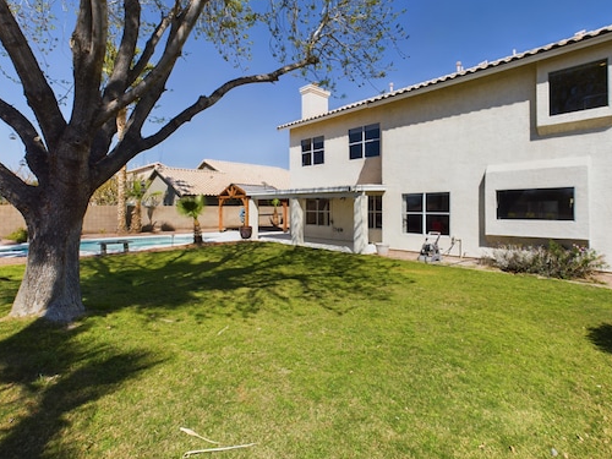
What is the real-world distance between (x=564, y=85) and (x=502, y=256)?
5660 mm

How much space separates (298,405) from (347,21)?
27.1 ft

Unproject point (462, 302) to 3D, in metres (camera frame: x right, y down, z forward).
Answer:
(3.29, 1.54, 6.81)

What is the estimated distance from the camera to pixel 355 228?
555 inches

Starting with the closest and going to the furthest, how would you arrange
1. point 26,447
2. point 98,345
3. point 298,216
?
point 26,447 → point 98,345 → point 298,216

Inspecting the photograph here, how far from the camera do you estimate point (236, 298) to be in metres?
7.29

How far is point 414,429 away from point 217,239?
60.1 ft

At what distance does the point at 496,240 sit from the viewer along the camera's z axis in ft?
37.9

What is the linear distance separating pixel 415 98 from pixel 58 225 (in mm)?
13408

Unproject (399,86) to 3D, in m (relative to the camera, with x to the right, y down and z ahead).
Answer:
(4.40, -6.70, 15.17)

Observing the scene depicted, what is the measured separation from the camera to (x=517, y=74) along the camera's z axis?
36.2ft

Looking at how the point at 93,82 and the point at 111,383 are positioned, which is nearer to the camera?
the point at 111,383

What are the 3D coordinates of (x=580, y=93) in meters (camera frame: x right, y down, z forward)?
(8.28, -4.09, 9.64)

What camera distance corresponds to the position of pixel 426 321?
571cm

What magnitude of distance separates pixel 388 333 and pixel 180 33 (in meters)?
5.82

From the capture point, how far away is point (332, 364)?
4.18m

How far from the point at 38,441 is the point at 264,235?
18767 mm

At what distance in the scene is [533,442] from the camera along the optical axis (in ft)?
9.16

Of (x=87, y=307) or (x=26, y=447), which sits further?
(x=87, y=307)

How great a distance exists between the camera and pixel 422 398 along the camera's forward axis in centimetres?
343

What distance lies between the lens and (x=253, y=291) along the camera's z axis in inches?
309

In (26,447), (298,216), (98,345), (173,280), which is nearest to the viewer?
(26,447)

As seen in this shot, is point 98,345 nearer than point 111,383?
No
